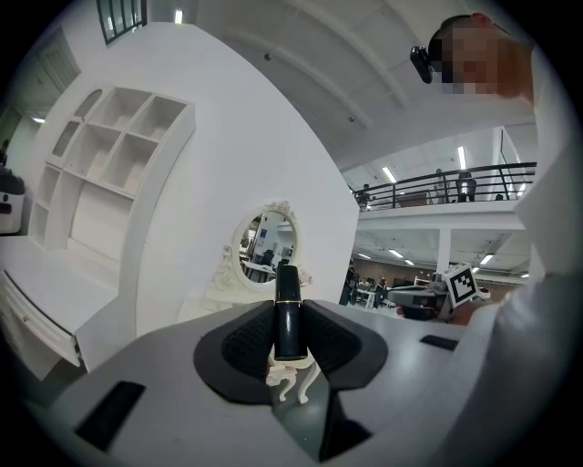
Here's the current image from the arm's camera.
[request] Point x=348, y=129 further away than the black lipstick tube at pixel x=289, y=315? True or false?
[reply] true
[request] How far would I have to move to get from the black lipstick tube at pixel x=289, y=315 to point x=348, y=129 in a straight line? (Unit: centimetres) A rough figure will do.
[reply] Roughly 550 cm in a straight line.
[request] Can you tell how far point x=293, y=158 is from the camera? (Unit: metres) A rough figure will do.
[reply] 1.15 m.
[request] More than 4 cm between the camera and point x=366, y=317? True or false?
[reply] true
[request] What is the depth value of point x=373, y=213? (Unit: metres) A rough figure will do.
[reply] 3.35 m, roughly.
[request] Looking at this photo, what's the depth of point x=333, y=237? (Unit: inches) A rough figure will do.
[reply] 56 in from the camera.
